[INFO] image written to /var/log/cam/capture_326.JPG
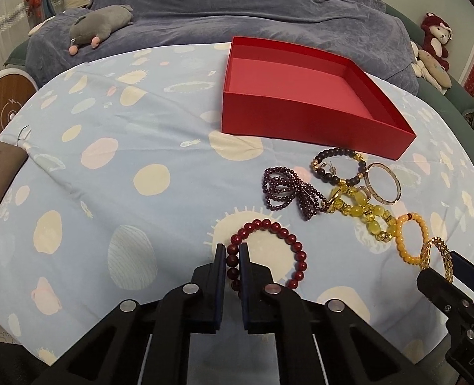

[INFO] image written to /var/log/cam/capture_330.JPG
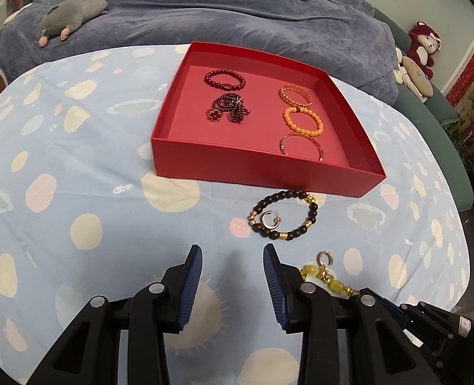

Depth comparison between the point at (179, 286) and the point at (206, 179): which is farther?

point at (206, 179)

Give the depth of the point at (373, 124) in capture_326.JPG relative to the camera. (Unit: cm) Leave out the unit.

17.7

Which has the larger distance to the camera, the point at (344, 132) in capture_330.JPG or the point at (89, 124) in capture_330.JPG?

point at (344, 132) in capture_330.JPG

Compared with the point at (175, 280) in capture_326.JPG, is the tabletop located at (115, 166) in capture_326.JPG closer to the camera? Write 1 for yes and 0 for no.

0

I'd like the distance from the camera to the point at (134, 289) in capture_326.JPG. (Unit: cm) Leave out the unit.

12.0

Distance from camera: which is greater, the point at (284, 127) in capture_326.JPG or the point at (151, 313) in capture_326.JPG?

point at (284, 127) in capture_326.JPG

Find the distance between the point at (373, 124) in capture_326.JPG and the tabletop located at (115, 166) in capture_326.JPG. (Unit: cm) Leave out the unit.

27.2

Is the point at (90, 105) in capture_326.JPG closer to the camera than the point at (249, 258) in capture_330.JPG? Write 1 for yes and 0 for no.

0

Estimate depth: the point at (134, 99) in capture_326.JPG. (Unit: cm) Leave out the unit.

23.1

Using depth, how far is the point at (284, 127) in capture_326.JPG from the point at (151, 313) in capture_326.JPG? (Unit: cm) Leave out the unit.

19.1

